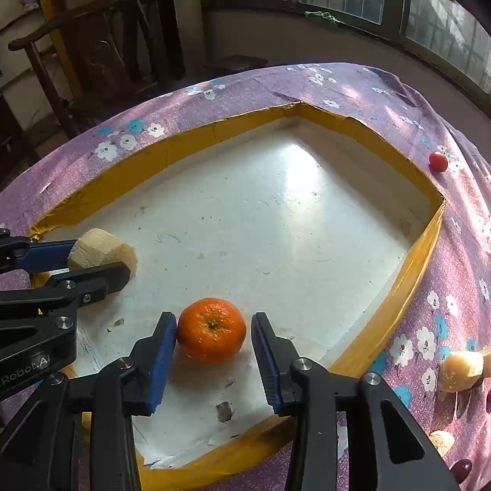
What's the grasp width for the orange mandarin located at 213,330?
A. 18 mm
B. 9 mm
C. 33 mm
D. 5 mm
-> C
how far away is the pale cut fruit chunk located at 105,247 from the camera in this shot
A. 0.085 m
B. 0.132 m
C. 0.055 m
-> B
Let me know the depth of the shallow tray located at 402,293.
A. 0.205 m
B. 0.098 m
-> B
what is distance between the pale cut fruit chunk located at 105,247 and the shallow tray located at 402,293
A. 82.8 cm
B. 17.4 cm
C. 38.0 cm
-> B
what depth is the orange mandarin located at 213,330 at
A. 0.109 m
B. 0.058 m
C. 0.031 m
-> A
